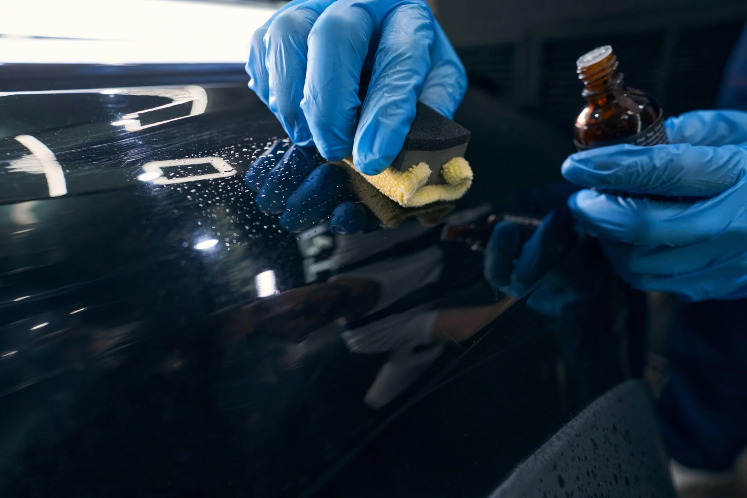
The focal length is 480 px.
Prompt: Depth order question: does the yellow microfiber cloth @ (418, 180) come after the spot at pixel (324, 395) going away from the camera? (yes/no)
Response: yes

Prompt: Depth order question: does the spot at pixel (225, 237) come after the amber glass bottle going away from the camera? (yes/no)
Response: no

Prompt: Depth order question: does the spot at pixel (88, 214) come after the black foam applicator block @ (426, 138) going away from the camera? (yes/no)
Response: no

Prompt: Give me the range from the camera to the spot at pixel (323, 245). Measure in metres. No need to be exact.
Response: 0.18 metres or so.

